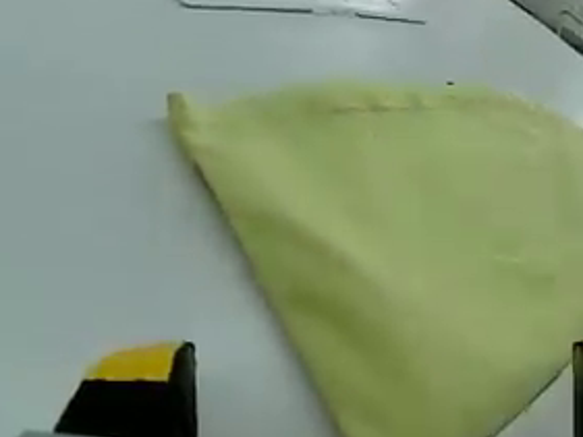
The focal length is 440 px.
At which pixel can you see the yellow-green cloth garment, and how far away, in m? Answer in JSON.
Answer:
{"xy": [409, 224], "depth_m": 0.218}

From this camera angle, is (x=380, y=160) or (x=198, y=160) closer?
(x=198, y=160)

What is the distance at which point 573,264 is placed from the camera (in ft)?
0.761

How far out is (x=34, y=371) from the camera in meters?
0.126

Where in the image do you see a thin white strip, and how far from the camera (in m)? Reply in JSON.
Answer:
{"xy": [295, 1], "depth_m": 0.377}

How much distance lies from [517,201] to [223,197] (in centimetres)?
18.9

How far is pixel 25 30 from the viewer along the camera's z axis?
0.241m

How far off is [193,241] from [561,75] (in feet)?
1.828

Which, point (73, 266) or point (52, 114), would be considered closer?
point (73, 266)

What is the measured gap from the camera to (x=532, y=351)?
182mm

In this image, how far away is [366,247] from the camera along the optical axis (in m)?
0.200

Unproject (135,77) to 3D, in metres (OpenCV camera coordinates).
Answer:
(-0.096, -0.080, 0.241)

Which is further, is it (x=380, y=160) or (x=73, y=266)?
(x=380, y=160)

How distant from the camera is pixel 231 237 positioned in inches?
7.42

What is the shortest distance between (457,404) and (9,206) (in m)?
0.203

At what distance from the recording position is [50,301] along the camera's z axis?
0.144 metres

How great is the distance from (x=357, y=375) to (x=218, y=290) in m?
0.062

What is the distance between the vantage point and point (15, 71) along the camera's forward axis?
0.703ft

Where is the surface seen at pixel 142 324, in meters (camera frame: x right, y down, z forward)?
(-0.056, 0.039, 0.152)
